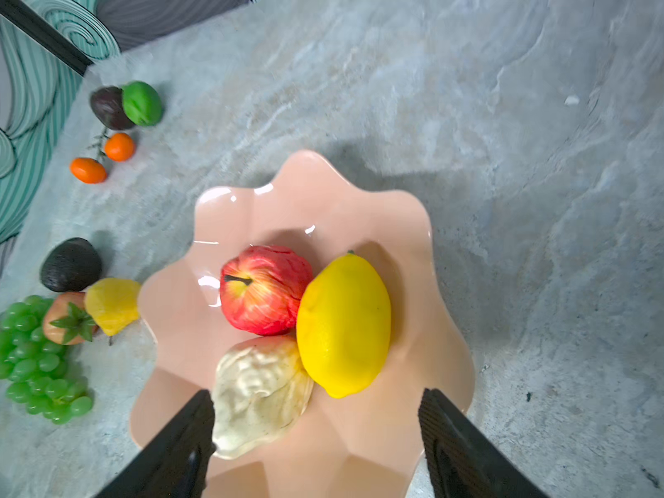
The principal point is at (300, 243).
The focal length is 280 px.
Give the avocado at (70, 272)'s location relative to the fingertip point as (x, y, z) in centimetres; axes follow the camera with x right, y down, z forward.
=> -29.7, -1.9, 24.5
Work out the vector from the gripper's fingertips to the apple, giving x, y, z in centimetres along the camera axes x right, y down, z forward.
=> -3.2, -3.0, 9.7
